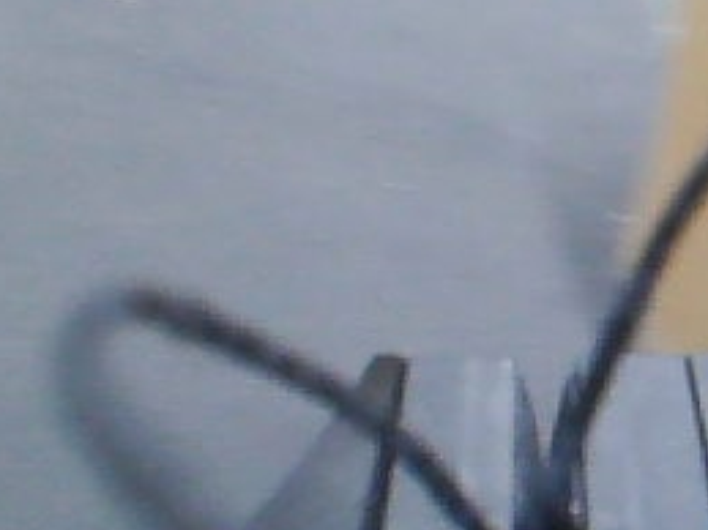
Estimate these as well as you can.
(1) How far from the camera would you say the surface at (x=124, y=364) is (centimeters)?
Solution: 51.0
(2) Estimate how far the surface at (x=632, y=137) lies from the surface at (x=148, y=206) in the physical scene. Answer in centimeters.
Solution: 24.2
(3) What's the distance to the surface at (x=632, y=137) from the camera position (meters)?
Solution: 0.674
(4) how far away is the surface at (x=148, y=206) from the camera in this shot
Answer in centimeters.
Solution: 60.2
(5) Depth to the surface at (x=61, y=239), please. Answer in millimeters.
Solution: 578
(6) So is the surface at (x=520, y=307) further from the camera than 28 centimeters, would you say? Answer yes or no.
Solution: yes
